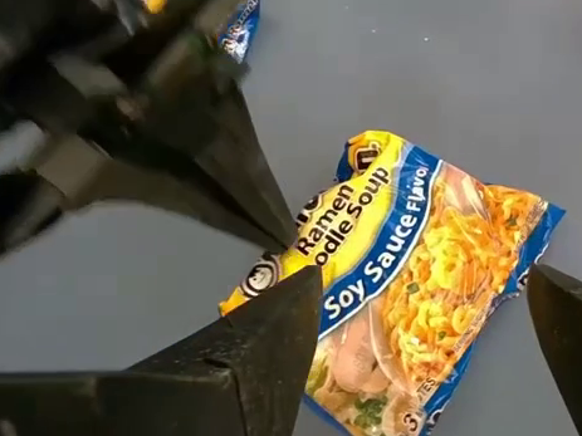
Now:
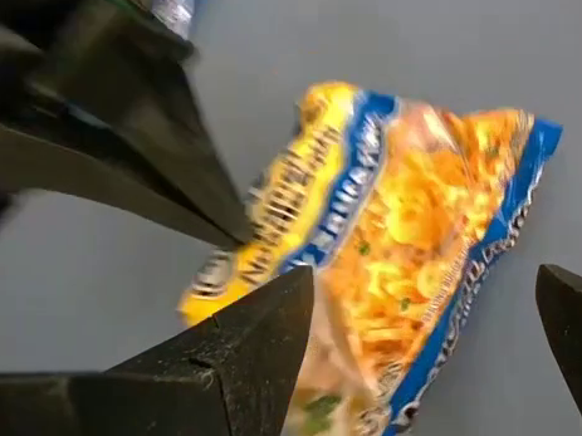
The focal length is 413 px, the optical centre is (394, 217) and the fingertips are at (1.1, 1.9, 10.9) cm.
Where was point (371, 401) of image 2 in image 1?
[413, 405]
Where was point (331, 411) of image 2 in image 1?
[379, 410]
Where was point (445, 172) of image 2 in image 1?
[477, 234]
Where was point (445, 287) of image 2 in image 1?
[472, 326]
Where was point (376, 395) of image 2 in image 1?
[416, 401]
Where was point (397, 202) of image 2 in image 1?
[442, 255]
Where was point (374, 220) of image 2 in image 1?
[420, 264]
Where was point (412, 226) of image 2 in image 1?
[452, 276]
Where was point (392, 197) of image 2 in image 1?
[438, 249]
